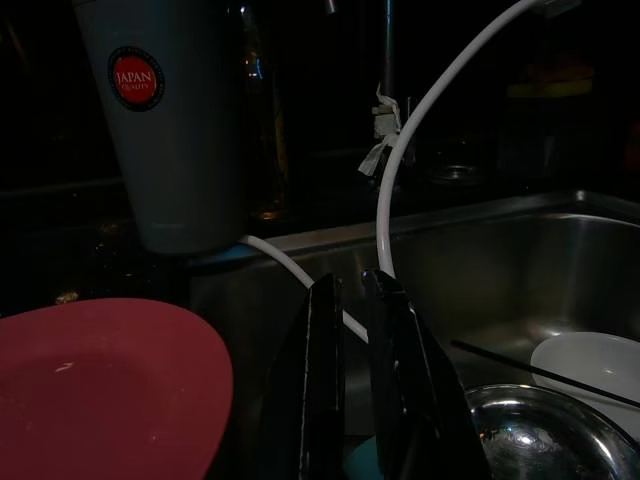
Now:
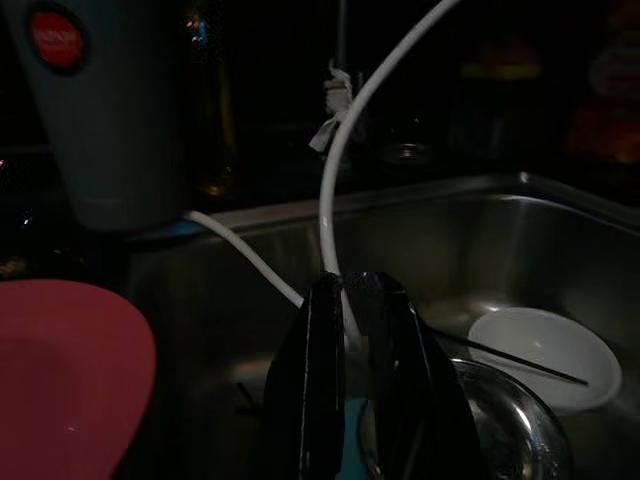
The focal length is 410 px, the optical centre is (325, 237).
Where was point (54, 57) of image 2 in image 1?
[131, 95]
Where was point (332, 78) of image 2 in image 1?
[380, 105]
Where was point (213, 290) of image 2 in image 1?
[268, 313]
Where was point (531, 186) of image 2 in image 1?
[590, 204]
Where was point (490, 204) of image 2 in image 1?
[546, 223]
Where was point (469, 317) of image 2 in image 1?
[530, 342]
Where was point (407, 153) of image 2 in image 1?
[456, 175]
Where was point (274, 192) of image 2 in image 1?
[326, 216]
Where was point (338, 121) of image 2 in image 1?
[387, 145]
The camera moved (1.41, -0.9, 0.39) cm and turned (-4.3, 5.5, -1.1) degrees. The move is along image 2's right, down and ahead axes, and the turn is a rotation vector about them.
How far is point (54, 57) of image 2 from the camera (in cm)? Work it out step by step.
Match in image 1: (131, 95)
Lens distortion: small
Without the rotation = (131, 95) rotated by (4.3, -5.5, 1.1) degrees = (77, 46)
Shift in x = 77 − 54 = 23 px
Pixels from centre = 77 − 325 = -248 px
Depth = (focal length × move right − pixels from centre × move ahead) ÷ shift = (410 × 1.41 − (-248) × 0.39) ÷ 23 = (578.1 − (-96.72)) ÷ 23 = 674.82 ÷ 23 = 29.3 cm
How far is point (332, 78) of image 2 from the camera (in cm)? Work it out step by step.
Match in image 1: (380, 105)
Lens distortion: small
Without the rotation = (380, 105) rotated by (4.3, -5.5, 1.1) degrees = (344, 72)
Shift in x = 344 − 332 = 12 px
Pixels from centre = 344 − 325 = 19 px
Depth = (focal length × move right − pixels from centre × move ahead) ÷ shift = (410 × 1.41 − 19 × 0.39) ÷ 12 = (578.1 − 7.41) ÷ 12 = 570.69 ÷ 12 = 47.6 cm
